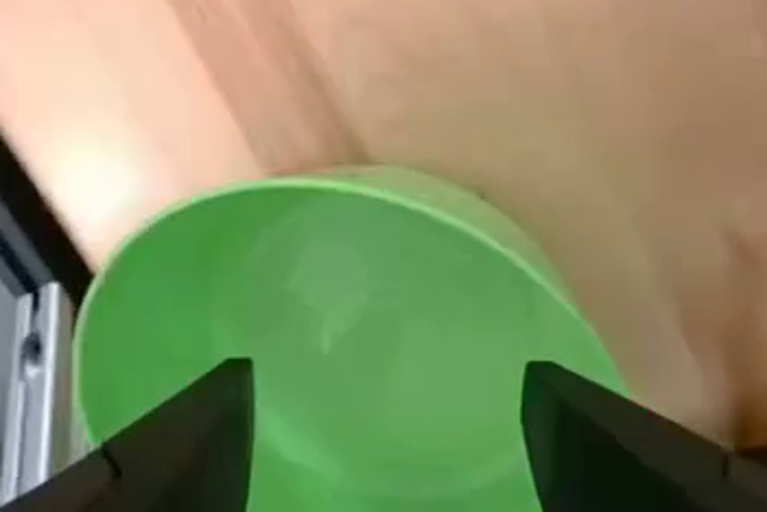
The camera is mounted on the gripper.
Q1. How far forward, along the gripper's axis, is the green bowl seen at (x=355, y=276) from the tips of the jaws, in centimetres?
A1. 6.8cm.

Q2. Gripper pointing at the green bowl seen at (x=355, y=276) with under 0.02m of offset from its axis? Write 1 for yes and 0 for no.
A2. 1

